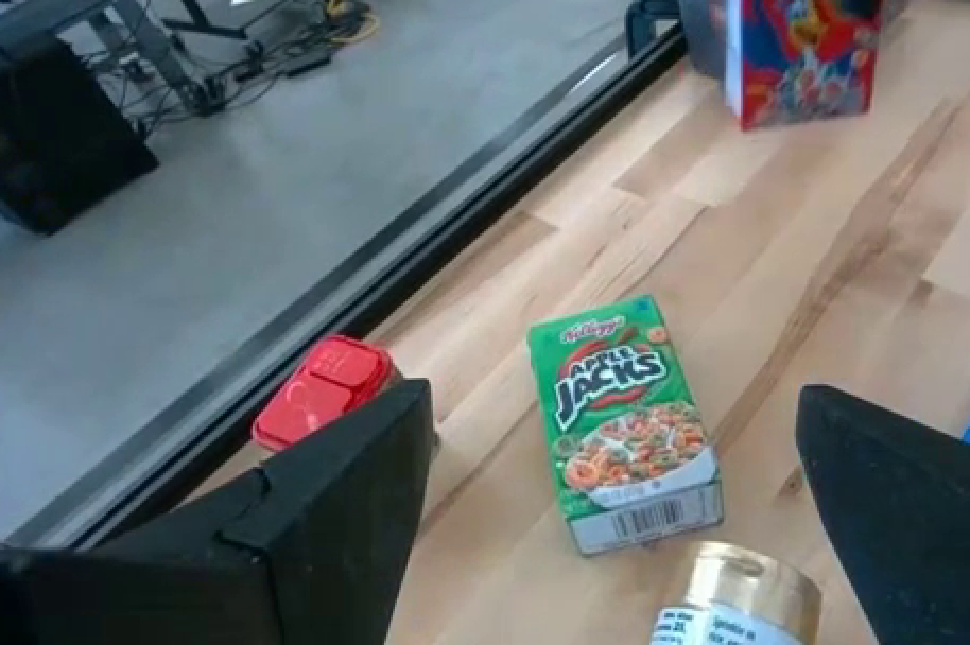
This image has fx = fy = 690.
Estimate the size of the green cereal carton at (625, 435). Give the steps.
Actual span ≈ 12.6 cm
Edge pixels: (593, 310), (652, 540)
Span in pixels = sqrt((652 - 593)^2 + (540 - 310)^2) = 237 px
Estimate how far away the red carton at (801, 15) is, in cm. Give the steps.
Actual span ≈ 7.5 cm
Edge pixels: (729, 15), (879, 15)
Span in pixels = 879 - 729 = 150 px
Distance = focal length * actual span / span in pixels = 690 * 7.5 / 150 = 34.5 cm
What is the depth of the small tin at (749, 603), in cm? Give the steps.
Actual span ≈ 5.8 cm
Edge pixels: (671, 603), (820, 603)
Span in pixels = 820 - 671 = 149 px
Distance = focal length * actual span / span in pixels = 690 * 5.8 / 149 = 26.9 cm
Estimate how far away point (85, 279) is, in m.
2.34
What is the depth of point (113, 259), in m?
2.37
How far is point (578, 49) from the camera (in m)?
2.63
